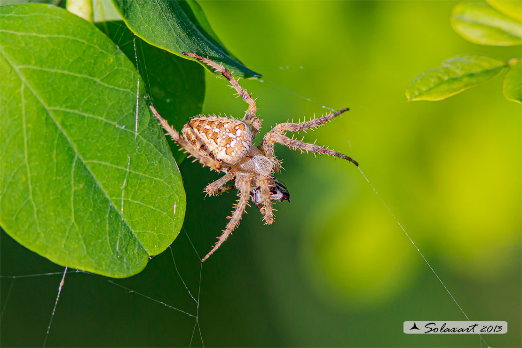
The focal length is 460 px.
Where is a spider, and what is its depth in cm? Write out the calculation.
Pixel: (242, 154)
Opposite edges: (150, 104), (288, 193)
Span in the image = √((288 − 150)² + (193 − 104)²) = 164 px
Actual span ≈ 2.3 cm
Distance = focal length × actual span ÷ span in the image = 460 × 2.3 ÷ 164 = 6.5 cm
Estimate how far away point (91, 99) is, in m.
0.04
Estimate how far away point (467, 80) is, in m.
0.05
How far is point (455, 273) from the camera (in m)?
0.08
